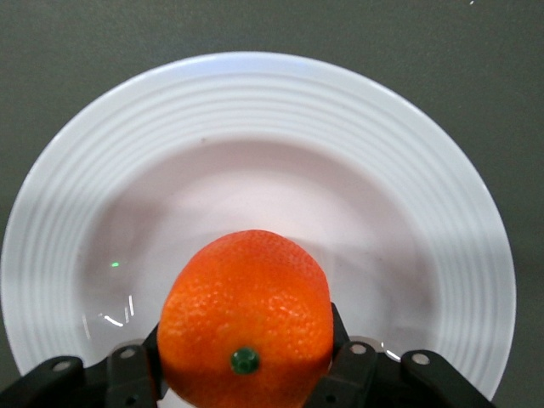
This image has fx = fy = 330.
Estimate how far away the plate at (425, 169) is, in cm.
13.9
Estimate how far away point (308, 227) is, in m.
0.16
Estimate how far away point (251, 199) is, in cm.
15.7
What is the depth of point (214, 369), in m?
0.10
